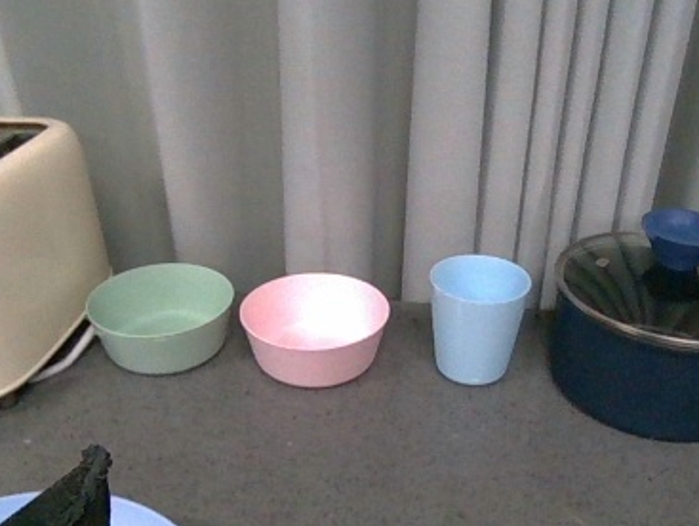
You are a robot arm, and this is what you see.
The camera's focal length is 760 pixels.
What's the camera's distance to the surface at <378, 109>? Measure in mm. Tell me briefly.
It's 633 millimetres away.
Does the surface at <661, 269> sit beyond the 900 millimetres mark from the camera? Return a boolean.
False
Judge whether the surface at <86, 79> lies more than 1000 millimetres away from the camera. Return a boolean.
False
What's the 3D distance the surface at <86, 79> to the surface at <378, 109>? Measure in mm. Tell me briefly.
roughly 253 millimetres
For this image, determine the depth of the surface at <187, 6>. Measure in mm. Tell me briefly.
Approximately 594 millimetres.
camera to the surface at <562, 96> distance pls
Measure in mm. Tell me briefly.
The depth is 578 millimetres.
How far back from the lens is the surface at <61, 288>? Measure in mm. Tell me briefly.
I'd say 601 millimetres.
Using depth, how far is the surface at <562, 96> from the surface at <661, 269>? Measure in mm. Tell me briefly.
Somewhere around 149 millimetres.
